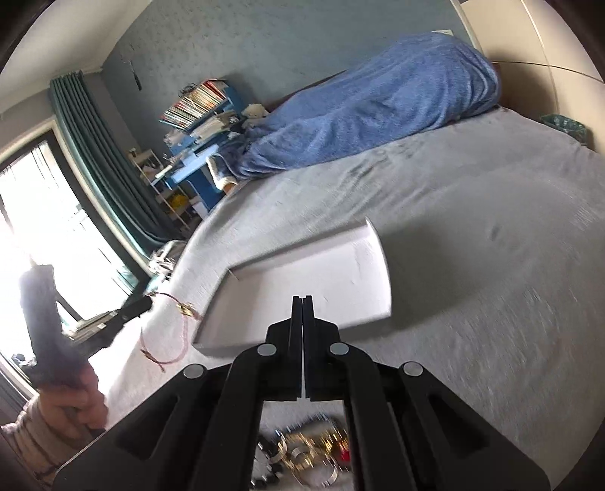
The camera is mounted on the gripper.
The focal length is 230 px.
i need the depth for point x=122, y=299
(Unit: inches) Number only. 65.9
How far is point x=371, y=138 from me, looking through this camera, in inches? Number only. 31.3
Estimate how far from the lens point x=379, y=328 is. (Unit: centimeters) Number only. 21.8
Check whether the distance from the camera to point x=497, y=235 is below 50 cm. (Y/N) Y.
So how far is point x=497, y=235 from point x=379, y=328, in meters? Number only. 0.217
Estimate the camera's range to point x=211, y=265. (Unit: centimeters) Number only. 59.4
